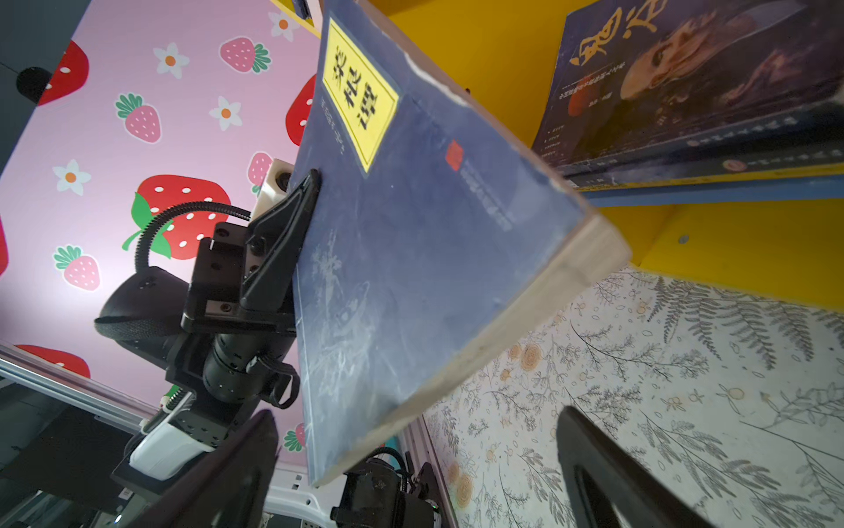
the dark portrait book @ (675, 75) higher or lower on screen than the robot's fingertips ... higher
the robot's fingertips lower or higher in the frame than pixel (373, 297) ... lower
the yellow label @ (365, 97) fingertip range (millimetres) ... 121
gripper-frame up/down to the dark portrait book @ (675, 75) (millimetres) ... up: 98
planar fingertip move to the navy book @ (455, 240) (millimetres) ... right: 10, up: 59
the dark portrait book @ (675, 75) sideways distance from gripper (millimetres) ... right: 146
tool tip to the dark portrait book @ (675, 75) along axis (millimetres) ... 127
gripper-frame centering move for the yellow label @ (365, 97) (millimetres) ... left: 20, up: 88
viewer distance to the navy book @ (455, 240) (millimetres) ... 71
